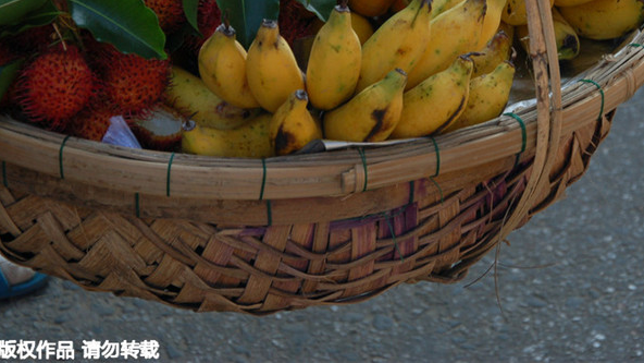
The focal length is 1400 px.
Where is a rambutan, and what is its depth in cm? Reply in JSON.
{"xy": [54, 85], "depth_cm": 72.8}
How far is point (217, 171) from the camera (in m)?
0.713
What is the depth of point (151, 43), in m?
0.732
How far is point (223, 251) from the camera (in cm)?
74.2
